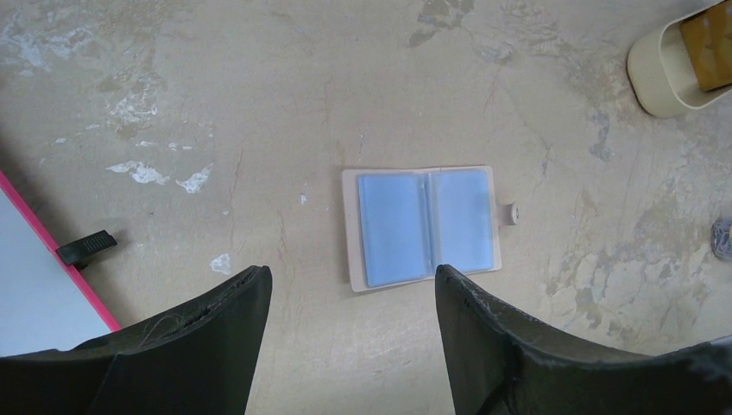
### How far off is the black clip from whoever took this picture? (Unit: mm) Leave out the unit.
241

### is the black clip on the gripper's right side
(Y/N)
N

